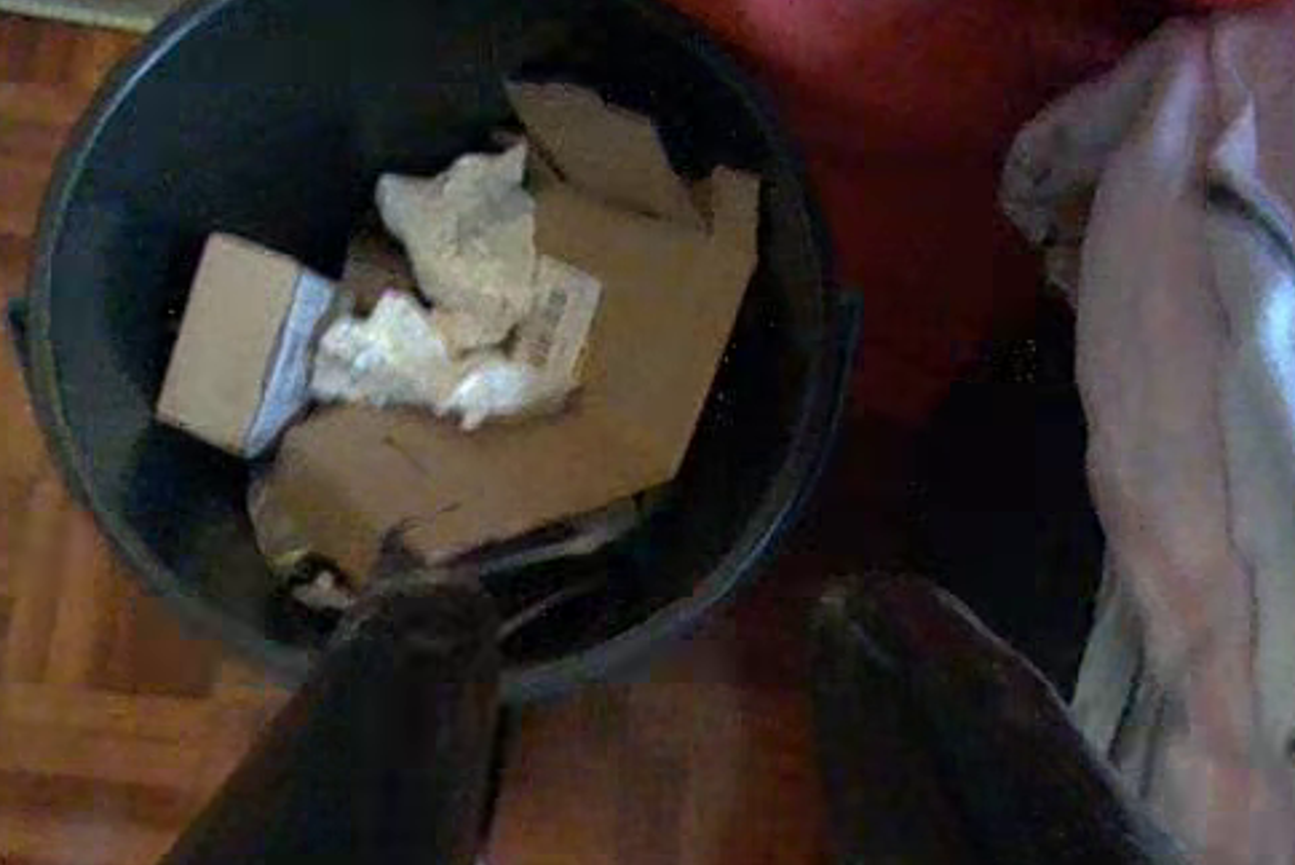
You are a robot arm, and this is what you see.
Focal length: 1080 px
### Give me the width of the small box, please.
approximately 5.6 cm

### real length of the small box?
approximately 8.2 cm

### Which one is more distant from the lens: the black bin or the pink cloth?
the black bin

